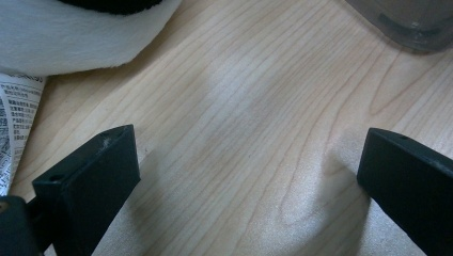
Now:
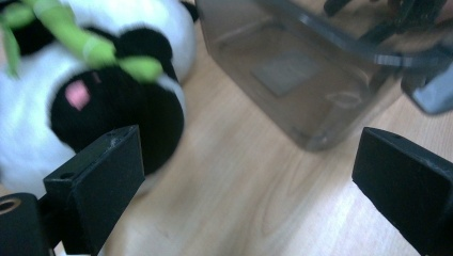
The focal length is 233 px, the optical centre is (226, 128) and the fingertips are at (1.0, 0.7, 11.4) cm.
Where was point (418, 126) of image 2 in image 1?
out of view
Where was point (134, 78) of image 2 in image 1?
out of view
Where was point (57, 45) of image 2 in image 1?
out of view
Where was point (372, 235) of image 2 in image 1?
out of view
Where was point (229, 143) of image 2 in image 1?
[266, 29]
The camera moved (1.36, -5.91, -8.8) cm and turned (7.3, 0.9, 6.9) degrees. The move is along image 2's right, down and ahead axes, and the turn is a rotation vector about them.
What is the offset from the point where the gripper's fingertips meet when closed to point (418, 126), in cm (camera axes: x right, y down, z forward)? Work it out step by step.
Match in image 1: out of view, so can't triangulate
Depth ≈ 23.0 cm
Right of the camera ≈ 19.2 cm
Down from the camera ≈ -0.2 cm
Offset = (right, down, depth) - fingertips = (19.2, -0.2, 23.0) - (1.0, 0.7, 11.4) = (18.2, -0.9, 11.6) cm
Between the fingers? no
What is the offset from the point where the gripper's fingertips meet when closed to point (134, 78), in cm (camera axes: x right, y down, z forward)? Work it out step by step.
Match in image 1: out of view, so can't triangulate
Depth ≈ 14.3 cm
Right of the camera = (x - centre x) * depth / focal length = (134 - 226) * 14.3 / 233 = -5.6 cm
Down from the camera = (y - centre y) * depth / focal length = (78 - 128) * 14.3 / 233 = -3.1 cm
Offset = (right, down, depth) - fingertips = (-5.6, -3.1, 14.3) - (1.0, 0.7, 11.4) = (-6.6, -3.8, 2.9) cm
Between the fingers? no
